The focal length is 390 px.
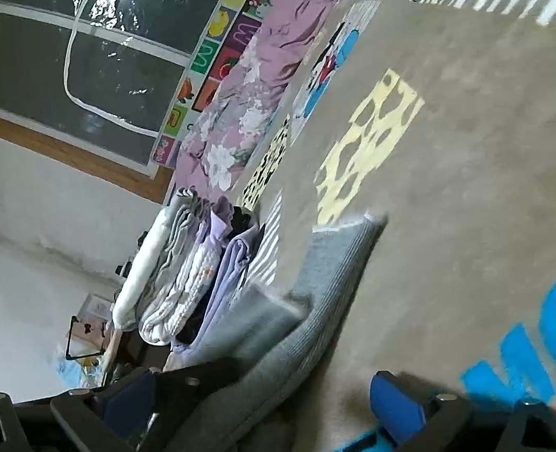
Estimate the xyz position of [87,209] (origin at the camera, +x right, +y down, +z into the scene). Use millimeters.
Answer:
(-1122, -125, 2099)

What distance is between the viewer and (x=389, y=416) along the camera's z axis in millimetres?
101

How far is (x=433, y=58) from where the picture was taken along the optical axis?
0.827 feet

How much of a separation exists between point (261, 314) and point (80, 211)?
86.89 inches

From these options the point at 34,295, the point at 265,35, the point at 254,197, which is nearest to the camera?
the point at 254,197

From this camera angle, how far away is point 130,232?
2.169 metres

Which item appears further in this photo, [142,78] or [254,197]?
[142,78]

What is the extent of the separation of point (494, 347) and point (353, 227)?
0.142m

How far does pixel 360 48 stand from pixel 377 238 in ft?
1.256

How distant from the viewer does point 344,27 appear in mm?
714

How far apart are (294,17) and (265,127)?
1.420ft

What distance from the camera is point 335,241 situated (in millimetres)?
260

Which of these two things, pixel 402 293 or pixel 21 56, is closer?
pixel 402 293

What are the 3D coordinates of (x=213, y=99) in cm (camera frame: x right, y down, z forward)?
(-28.0, -56.9, 164.7)

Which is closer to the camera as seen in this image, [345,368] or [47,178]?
[345,368]

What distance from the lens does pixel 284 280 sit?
1.161 feet

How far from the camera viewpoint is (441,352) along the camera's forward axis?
0.130 m

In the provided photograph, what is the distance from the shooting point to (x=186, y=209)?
57.2 centimetres

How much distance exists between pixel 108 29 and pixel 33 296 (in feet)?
5.198

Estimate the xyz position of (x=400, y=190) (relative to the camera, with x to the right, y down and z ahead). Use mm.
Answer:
(73, -23, 221)

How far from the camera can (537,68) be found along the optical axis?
13.6cm

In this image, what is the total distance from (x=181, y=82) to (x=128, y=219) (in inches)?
34.49

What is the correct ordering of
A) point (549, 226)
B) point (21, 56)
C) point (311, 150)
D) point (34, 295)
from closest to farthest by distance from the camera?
point (549, 226), point (311, 150), point (21, 56), point (34, 295)
